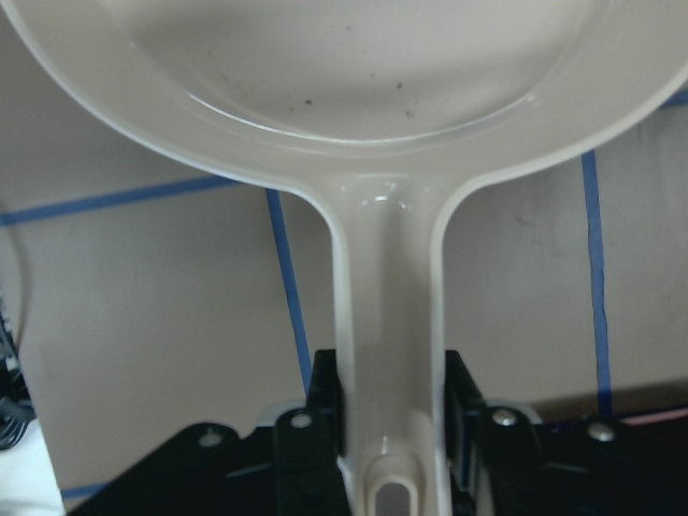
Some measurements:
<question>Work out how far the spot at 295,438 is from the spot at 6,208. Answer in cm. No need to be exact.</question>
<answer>It comes to 42 centimeters.</answer>
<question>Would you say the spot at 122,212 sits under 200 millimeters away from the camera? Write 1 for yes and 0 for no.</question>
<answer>0</answer>
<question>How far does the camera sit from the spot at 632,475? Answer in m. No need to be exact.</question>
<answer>It's about 0.09 meters away.</answer>
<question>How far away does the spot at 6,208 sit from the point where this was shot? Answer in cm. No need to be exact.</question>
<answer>41 centimeters, roughly.</answer>
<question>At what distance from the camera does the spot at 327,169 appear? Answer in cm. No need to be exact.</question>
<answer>It's about 15 centimeters away.</answer>
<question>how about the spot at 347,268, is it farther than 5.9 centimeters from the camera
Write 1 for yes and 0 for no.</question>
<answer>1</answer>
